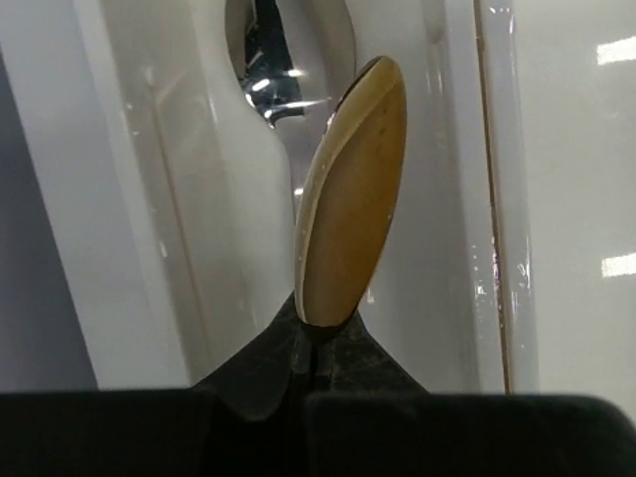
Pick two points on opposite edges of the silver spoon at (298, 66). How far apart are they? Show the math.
Actual span ≈ 3.8 cm
Endpoints: (242, 88), (353, 45)
Apparent span = √((353 − 242)² + (88 − 45)²) = 119 px
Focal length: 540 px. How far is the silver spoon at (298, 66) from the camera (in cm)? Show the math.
Distance from the camera = focal length × actual span / apparent span = 540 × 3.8 / 119 = 17.2 cm
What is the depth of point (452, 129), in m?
0.134
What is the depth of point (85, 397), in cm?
3.4
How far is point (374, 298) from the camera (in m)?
0.205
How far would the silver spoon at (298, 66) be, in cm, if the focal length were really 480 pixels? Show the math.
Distance from the camera = focal length × actual span / apparent span = 480 × 3.8 / 119 = 15.3 cm
